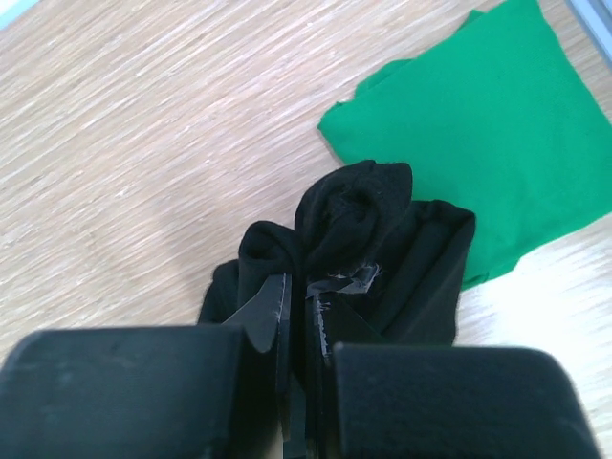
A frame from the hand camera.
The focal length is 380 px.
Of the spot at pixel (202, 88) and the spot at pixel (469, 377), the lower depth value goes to the spot at pixel (469, 377).
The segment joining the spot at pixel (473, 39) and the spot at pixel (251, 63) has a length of 7.7 inches.
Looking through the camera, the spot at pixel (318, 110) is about 13.4 inches away.
